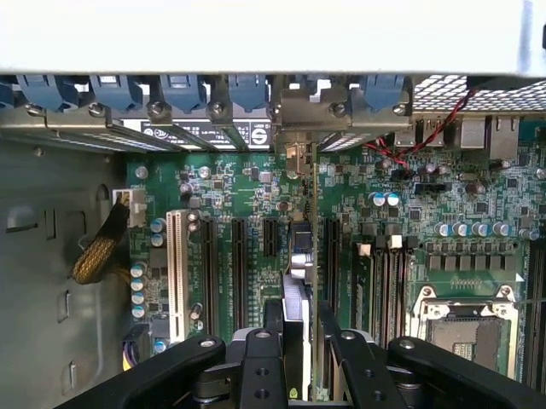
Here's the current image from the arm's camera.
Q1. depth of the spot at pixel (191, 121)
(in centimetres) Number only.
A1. 11.5

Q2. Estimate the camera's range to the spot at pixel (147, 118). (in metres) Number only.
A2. 0.116

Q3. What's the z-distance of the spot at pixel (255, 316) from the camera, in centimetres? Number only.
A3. 23.0

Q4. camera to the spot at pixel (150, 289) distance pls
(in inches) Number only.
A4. 8.9

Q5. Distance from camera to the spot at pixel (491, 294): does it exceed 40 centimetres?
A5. no

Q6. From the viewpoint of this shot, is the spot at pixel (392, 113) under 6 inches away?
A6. yes

